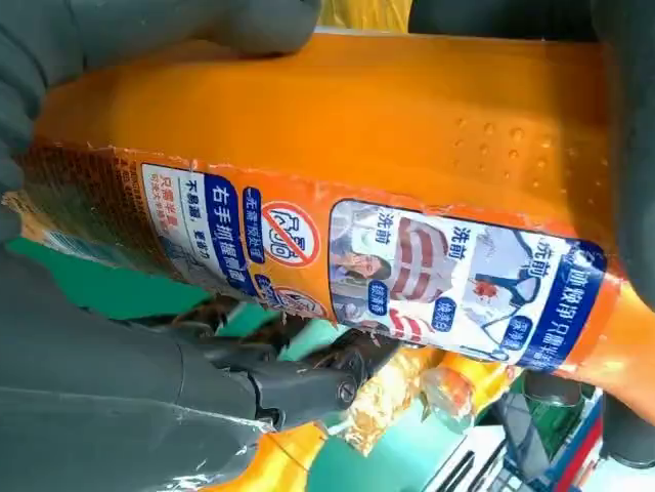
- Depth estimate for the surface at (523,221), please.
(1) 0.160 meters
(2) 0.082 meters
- (2) 0.082 meters
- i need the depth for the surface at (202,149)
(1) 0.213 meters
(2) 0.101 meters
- (2) 0.101 meters
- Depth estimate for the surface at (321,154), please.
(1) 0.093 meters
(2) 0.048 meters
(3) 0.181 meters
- (1) 0.093 meters
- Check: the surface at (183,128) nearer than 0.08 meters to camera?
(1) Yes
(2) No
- (2) No
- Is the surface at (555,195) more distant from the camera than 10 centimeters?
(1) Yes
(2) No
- (2) No
